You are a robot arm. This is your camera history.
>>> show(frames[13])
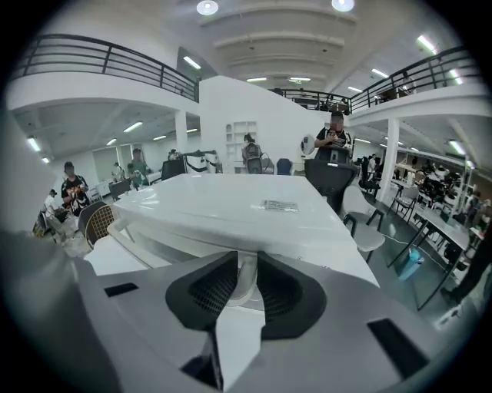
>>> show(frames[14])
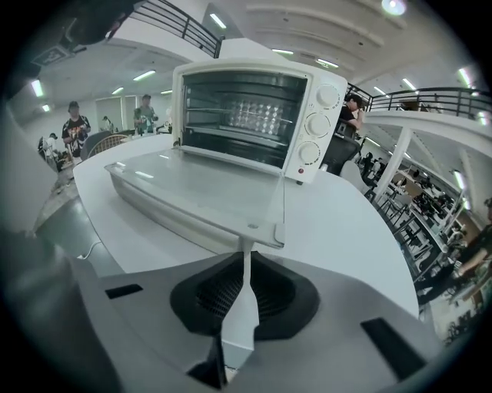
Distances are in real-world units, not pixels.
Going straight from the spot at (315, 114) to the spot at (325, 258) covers 26.1 cm.
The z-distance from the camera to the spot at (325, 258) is 15.1 cm.
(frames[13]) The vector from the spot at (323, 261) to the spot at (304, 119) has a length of 394.9 cm.
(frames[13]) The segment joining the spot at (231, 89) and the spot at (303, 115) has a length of 228.8 cm.
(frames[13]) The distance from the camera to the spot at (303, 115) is 280.2 cm.
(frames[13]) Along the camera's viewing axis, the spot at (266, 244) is 9.8 cm out.
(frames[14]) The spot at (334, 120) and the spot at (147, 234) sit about 39.3 cm from each other.
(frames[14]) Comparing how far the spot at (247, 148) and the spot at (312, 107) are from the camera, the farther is the spot at (247, 148).
